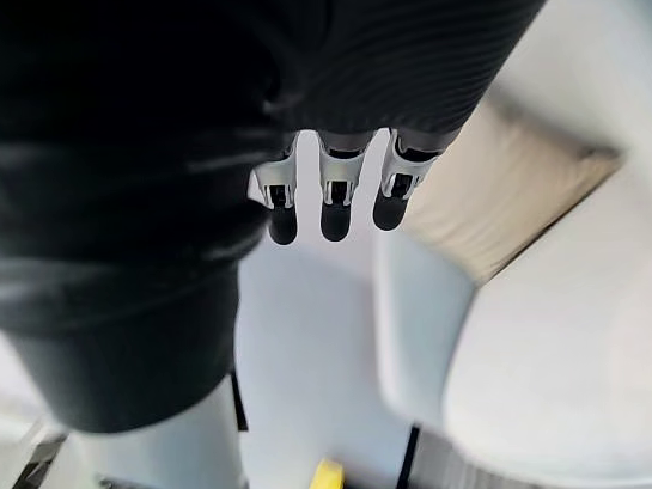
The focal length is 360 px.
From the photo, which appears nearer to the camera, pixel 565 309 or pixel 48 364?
pixel 48 364

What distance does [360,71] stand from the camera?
61 millimetres

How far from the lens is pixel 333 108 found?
69 mm

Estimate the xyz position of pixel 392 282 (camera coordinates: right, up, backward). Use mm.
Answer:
(162, -94, -878)

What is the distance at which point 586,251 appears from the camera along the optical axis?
0.560 metres

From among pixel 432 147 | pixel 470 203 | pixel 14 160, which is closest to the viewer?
pixel 14 160

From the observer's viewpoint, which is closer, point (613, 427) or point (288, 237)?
point (288, 237)

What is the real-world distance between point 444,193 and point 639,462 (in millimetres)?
529

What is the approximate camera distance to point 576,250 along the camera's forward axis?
584 mm

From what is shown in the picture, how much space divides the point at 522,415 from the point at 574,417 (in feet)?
0.329

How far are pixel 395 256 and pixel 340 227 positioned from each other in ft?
2.437

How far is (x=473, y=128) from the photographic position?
0.670 m

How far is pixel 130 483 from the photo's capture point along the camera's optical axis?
61mm

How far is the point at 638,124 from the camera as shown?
0.361 m

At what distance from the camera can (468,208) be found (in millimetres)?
753

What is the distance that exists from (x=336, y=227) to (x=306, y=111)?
0.337 feet

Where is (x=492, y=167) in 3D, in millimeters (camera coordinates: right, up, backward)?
(305, 141, -673)

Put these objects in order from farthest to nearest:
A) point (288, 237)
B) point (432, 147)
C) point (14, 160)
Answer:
1. point (288, 237)
2. point (432, 147)
3. point (14, 160)

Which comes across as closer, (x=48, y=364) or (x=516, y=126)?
(x=48, y=364)

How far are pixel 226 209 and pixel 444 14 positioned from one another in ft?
0.140

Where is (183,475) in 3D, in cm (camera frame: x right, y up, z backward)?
(-2.6, -4.2, -6.3)

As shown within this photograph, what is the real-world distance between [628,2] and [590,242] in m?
0.329

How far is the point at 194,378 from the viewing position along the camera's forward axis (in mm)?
60
